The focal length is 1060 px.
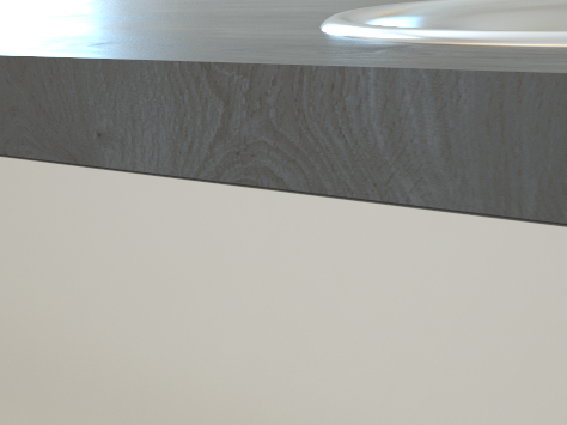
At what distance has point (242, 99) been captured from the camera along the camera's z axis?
1.14 ft

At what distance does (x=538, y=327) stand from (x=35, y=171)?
225 millimetres

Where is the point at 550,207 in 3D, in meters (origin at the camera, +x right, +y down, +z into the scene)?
(0.07, 0.00, 0.28)

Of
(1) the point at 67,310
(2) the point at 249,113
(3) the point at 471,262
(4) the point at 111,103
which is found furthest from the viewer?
(1) the point at 67,310

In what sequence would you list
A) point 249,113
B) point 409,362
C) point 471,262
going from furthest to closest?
1. point 249,113
2. point 409,362
3. point 471,262

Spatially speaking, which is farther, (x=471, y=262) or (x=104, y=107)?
(x=104, y=107)

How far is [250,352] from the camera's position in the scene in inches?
14.6

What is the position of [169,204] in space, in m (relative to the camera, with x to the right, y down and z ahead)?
(-0.04, 0.00, 0.38)

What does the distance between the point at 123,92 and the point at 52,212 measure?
71 millimetres

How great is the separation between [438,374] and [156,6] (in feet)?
2.02

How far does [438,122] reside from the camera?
0.97 feet

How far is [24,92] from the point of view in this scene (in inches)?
16.7

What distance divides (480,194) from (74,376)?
0.72 ft

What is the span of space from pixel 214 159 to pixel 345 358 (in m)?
0.08

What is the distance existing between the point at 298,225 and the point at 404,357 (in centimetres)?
5

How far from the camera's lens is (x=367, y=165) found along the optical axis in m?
0.32

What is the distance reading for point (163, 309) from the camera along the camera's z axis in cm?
40

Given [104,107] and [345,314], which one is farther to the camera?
[104,107]

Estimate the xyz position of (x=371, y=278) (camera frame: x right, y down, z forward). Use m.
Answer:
(0.03, 0.02, 0.33)

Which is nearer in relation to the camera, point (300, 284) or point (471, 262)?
point (471, 262)

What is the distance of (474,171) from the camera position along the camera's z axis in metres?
0.29

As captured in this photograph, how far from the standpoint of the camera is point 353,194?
0.32m

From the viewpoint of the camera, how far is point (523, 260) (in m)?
0.29
